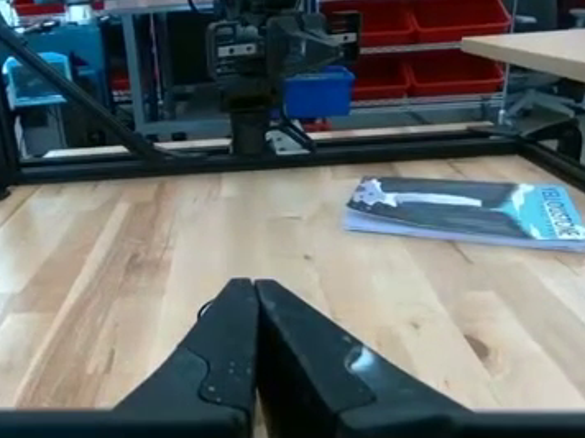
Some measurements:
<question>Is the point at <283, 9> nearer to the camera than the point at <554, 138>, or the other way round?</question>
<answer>point at <283, 9></answer>
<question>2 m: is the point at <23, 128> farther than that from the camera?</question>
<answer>yes</answer>
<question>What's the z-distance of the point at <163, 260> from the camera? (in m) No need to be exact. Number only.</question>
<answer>0.51</answer>
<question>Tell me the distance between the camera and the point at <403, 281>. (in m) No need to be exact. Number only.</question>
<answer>0.47</answer>
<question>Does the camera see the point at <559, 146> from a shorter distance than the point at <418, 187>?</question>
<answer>no</answer>
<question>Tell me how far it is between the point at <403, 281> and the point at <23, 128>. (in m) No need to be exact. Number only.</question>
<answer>2.58</answer>
